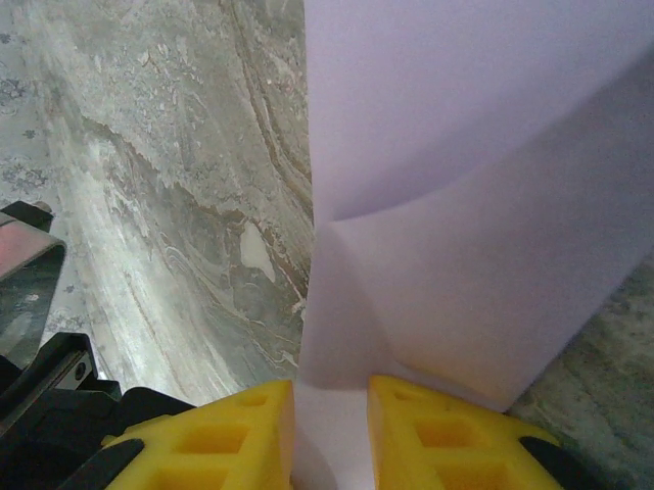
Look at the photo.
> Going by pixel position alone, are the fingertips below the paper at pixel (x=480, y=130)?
yes
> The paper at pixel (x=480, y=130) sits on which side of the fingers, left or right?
right
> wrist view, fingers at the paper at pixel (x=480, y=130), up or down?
up
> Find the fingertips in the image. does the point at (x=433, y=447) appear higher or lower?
lower
